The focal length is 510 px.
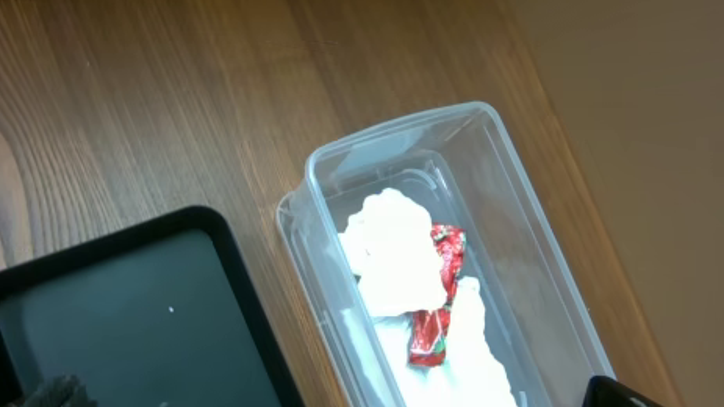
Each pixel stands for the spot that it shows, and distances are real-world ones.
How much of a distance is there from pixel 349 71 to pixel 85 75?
246 mm

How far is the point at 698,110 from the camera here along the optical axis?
48.3 centimetres

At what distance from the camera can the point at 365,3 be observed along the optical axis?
0.56 metres

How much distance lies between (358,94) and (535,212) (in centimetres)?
21.0

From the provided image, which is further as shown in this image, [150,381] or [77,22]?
[77,22]

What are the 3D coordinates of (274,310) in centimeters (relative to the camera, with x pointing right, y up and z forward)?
(-7.6, -9.2, 43.0)

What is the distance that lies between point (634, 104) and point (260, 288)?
1.374 ft

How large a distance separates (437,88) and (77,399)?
0.52 metres

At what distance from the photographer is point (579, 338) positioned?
0.43 m

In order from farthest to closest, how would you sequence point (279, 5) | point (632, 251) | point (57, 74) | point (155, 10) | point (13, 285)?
point (632, 251), point (279, 5), point (155, 10), point (57, 74), point (13, 285)

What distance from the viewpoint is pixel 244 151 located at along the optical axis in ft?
1.51

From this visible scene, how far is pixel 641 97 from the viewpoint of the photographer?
52.7 cm

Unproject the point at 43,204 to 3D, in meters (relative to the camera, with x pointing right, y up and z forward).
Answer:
(-0.249, 0.000, 0.383)

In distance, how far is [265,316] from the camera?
408 millimetres

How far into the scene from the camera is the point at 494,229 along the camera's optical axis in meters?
0.49

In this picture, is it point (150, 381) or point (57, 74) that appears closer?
point (150, 381)

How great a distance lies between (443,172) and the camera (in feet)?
1.71

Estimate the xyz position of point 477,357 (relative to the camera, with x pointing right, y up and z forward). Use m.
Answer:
(0.108, -0.144, 0.475)

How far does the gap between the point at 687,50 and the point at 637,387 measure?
34.8 centimetres

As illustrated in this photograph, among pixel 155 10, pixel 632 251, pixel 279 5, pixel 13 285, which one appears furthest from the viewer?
pixel 632 251

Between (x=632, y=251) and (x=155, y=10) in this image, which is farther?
(x=632, y=251)

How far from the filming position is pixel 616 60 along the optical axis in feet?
1.77

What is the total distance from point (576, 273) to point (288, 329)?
1.084 feet
